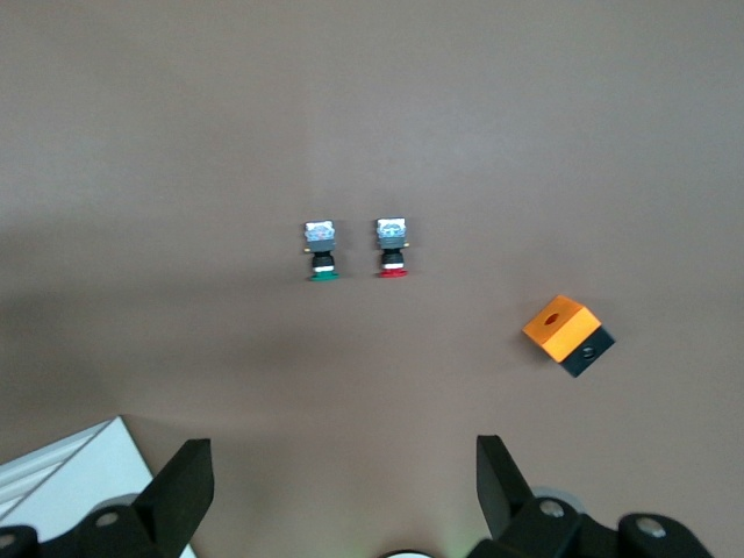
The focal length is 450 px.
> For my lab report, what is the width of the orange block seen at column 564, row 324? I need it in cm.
7.3 cm.
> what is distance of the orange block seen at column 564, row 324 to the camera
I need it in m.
0.561 m.
